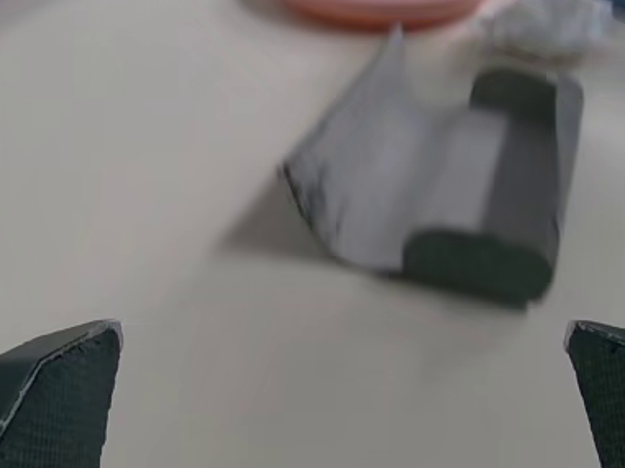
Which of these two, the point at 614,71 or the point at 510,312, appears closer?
the point at 510,312

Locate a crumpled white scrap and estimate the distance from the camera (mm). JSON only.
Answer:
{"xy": [552, 12], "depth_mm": 419}

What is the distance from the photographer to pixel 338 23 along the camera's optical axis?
474mm

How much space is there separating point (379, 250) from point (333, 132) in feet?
0.177

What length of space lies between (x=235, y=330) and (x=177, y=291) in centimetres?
3.3

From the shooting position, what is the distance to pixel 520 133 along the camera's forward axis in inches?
13.59

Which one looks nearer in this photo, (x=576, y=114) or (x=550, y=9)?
(x=576, y=114)

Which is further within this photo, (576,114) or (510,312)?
(576,114)

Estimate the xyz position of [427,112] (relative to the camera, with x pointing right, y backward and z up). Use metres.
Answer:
(0.063, -0.372, 0.068)

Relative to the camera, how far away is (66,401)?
0.077 meters

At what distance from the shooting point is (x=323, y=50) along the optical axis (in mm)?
439

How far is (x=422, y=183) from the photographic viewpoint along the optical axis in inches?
12.48

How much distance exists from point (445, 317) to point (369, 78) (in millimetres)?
130

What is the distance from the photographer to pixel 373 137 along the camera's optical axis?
326 millimetres

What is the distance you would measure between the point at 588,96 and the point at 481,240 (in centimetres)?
19.8

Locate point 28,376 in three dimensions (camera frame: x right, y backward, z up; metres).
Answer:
(-0.032, -0.070, -0.016)

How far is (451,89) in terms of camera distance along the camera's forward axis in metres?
0.393

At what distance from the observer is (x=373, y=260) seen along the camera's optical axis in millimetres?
267
